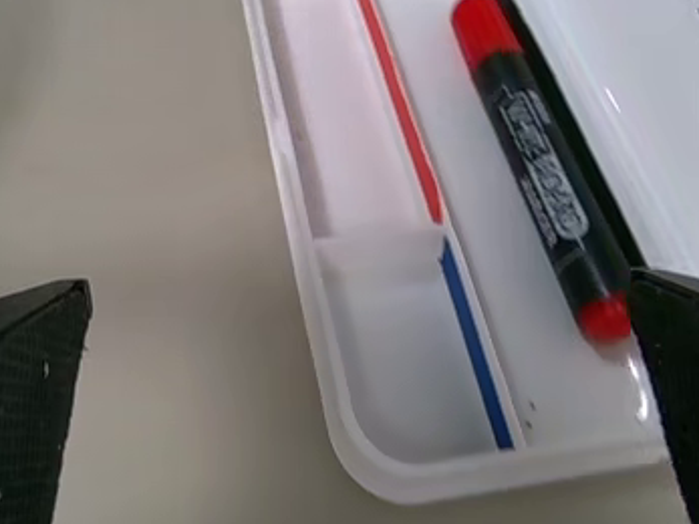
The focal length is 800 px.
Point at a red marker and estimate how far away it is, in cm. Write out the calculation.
Location: (587, 263)
Edge pixels: (516, 178), (572, 155)
Apparent size = √((572 − 516)² + (178 − 155)²) = 61 px
True size ≈ 1.6 cm
Distance = focal length × true size / apparent size = 800 × 1.6 / 61 = 21.0 cm
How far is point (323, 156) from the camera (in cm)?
23.9
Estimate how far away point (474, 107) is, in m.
0.251
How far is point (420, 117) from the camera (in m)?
0.249
